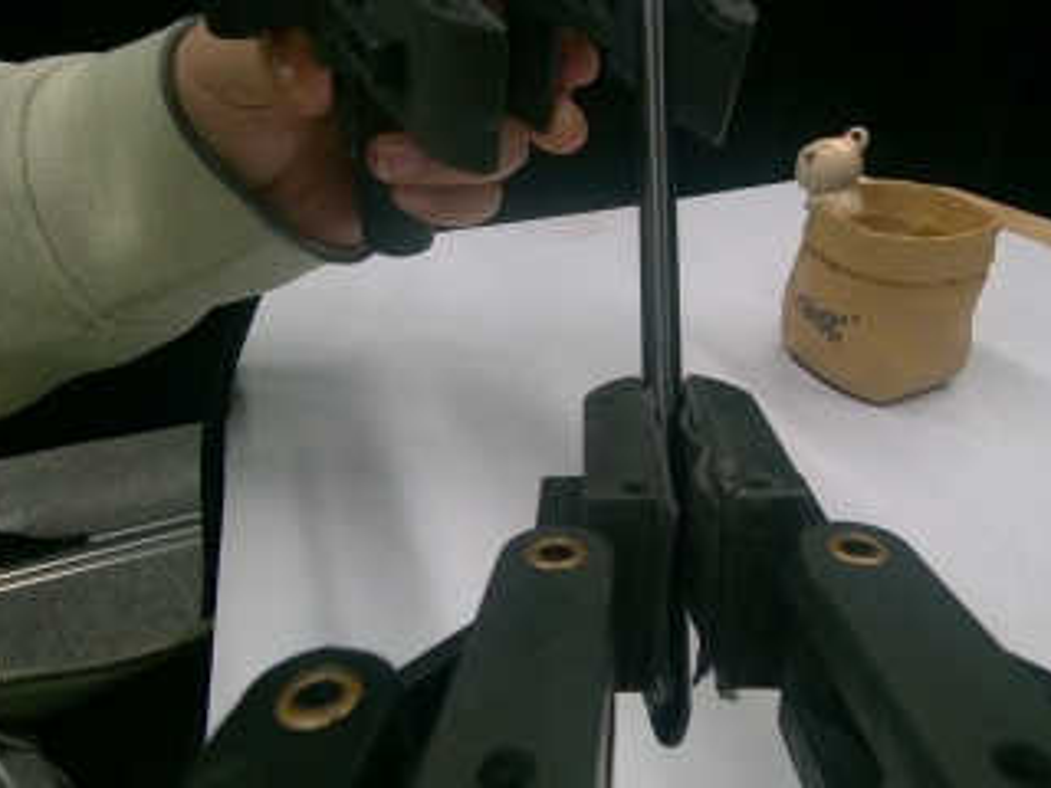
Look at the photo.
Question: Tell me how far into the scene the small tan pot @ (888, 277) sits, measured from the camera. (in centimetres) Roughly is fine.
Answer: approximately 28 cm

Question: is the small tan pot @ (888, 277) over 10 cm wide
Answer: no

